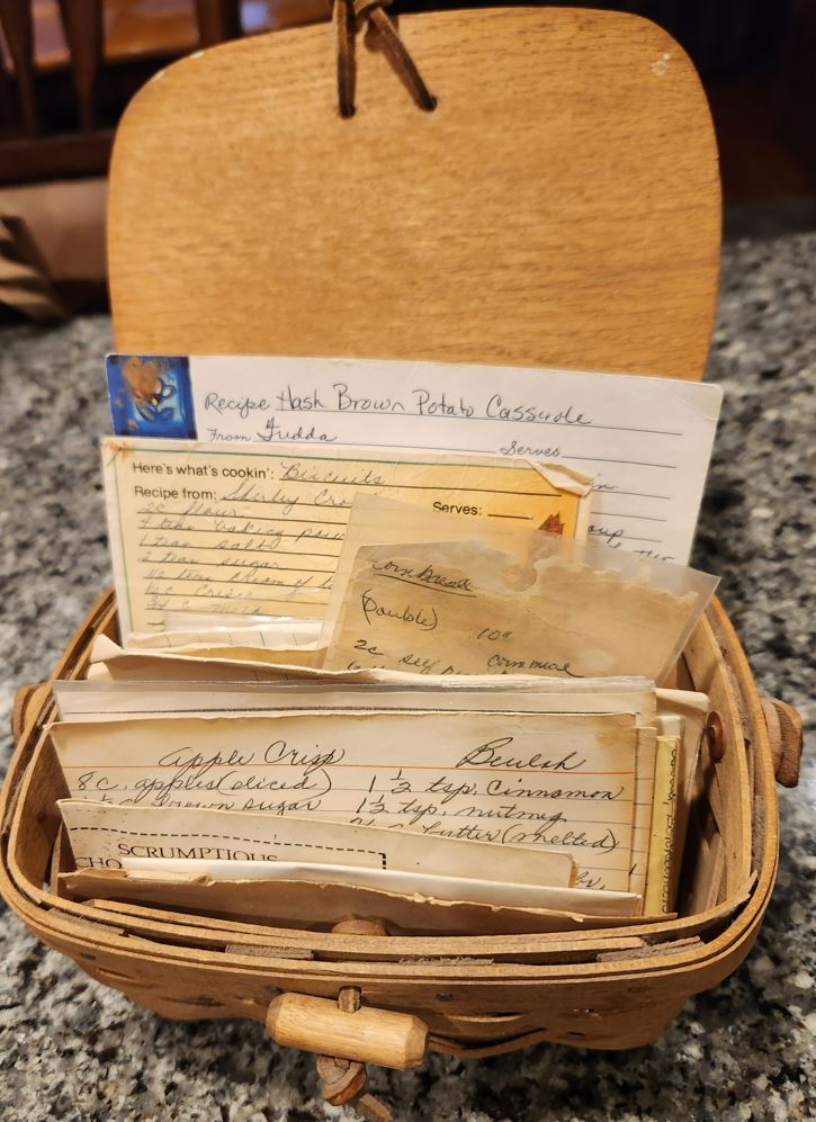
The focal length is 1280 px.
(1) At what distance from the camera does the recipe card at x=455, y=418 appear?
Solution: 30.8cm
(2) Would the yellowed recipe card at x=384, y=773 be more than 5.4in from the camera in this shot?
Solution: yes
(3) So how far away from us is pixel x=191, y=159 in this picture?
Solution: 32.6cm
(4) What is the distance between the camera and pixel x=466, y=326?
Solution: 32.3cm
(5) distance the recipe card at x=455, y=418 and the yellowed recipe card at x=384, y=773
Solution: 8.8cm
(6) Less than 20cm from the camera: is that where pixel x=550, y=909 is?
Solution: no
